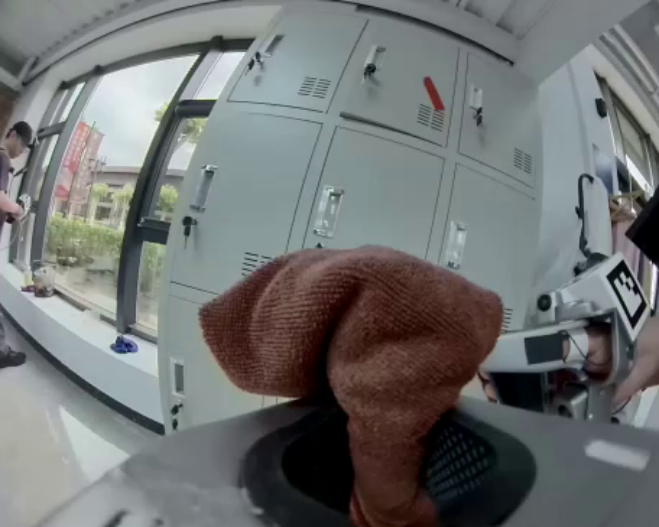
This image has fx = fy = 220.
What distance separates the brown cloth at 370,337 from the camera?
6.4 cm
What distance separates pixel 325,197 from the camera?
45.9 cm
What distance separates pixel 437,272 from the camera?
7.0 cm
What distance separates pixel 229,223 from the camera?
47.0 cm
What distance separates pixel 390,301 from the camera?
6.4 cm
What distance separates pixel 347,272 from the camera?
7.0 cm
